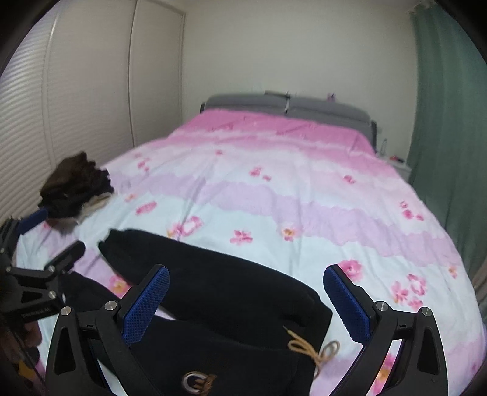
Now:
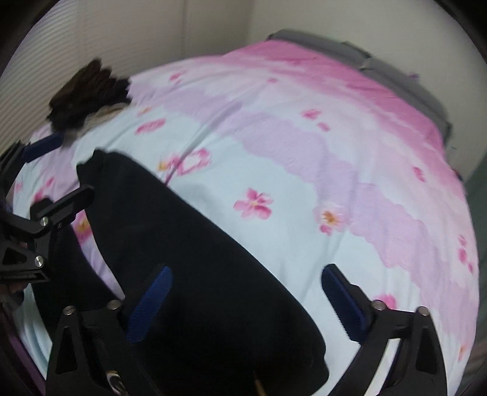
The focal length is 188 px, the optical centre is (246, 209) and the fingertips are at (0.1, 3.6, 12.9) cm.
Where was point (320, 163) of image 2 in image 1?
[272, 202]
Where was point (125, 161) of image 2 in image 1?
[142, 234]
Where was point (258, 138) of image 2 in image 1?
[227, 199]
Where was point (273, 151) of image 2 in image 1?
[239, 205]
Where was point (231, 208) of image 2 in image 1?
[229, 243]
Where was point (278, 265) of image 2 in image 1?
[268, 263]
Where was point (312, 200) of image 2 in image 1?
[273, 225]
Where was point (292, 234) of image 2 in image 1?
[269, 246]
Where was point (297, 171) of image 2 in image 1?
[259, 212]
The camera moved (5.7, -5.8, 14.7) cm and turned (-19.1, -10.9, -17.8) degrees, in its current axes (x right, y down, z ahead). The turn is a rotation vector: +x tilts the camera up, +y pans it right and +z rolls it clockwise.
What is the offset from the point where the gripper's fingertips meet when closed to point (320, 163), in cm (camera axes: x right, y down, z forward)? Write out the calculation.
In image 1: (272, 202)
Lens distortion: too large to triangulate
Estimated depth ≈ 30.4 cm
Right of the camera ≈ 13.1 cm
Down from the camera ≈ -8.2 cm
Offset = (right, down, depth) - fingertips = (13.1, -8.2, 30.4) - (0.1, 3.6, 12.9) = (13.0, -11.8, 17.5) cm
Would the fingertips close on that exact spot? no
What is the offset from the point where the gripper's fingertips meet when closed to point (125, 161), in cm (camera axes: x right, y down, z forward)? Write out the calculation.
In image 1: (142, 234)
Lens distortion: too large to triangulate
Estimated depth ≈ 25.9 cm
Right of the camera ≈ -20.2 cm
Down from the camera ≈ -8.0 cm
Offset = (right, down, depth) - fingertips = (-20.2, -8.0, 25.9) - (0.1, 3.6, 12.9) = (-20.3, -11.6, 13.0) cm
Would the fingertips close on that exact spot? no
